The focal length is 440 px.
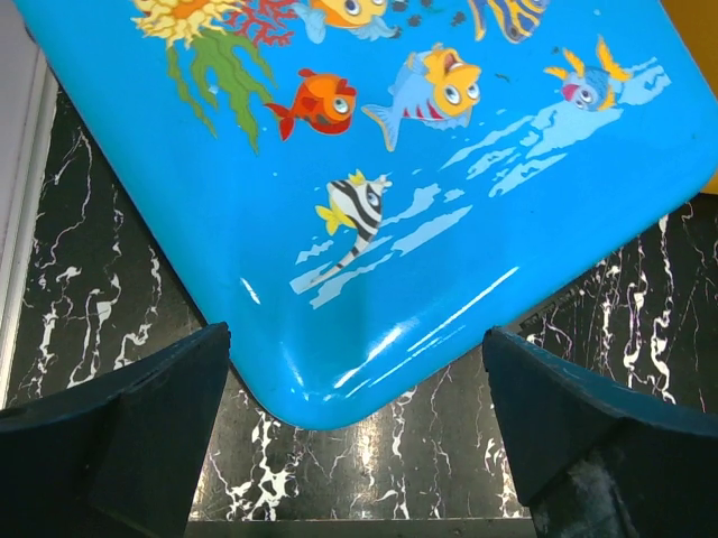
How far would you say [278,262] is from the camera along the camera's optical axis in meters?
0.240

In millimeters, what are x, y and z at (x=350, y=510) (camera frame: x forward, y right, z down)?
(447, -10, 244)

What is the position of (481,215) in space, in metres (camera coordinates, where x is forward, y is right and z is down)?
(0.263, 0.073, -0.034)

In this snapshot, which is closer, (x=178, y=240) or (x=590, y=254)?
(x=178, y=240)

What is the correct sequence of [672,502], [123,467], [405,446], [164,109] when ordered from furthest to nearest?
[405,446] > [164,109] > [123,467] > [672,502]

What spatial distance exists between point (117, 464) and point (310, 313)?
16.3 centimetres

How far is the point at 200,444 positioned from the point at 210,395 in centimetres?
1.4

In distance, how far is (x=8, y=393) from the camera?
401mm

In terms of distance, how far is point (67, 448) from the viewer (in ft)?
0.217

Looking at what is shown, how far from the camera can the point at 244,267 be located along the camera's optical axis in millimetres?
238

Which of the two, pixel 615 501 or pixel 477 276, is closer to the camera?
pixel 615 501

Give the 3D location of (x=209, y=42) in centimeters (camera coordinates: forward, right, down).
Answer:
(24.4, -8.5, -13.0)

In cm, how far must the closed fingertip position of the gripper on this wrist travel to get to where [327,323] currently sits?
9.4

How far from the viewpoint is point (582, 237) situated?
0.906 ft

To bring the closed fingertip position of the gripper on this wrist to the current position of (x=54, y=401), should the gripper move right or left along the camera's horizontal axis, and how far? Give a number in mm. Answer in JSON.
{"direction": "left", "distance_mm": 53}

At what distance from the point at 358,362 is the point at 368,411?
3.4cm

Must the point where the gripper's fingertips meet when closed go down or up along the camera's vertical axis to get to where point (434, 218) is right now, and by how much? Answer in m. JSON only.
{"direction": "up", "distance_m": 0.052}

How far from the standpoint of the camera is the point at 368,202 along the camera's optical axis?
25.2 centimetres

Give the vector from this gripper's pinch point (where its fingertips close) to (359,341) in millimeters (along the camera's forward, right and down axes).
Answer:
(95, 1, 19)

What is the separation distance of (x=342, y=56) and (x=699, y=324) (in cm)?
56.4

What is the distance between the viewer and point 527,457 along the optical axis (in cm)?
10.9

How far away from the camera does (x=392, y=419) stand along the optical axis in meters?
0.465

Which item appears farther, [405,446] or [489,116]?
[405,446]

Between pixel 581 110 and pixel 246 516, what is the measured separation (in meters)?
0.455

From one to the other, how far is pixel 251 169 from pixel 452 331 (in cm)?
14.8

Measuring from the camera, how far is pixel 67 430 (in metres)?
0.066

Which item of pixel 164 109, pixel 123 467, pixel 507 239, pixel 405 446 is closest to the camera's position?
pixel 123 467
